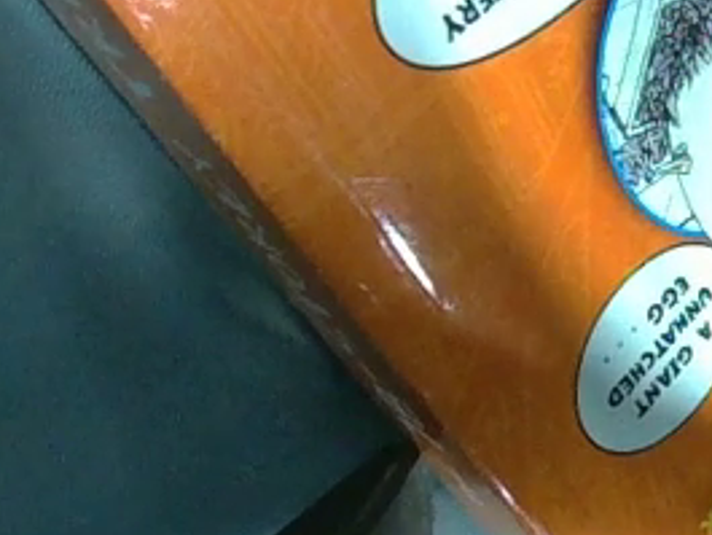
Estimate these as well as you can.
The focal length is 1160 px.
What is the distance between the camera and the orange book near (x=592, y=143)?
119 mm
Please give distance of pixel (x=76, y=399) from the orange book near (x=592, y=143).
59 mm
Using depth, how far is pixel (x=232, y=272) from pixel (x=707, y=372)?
54 mm
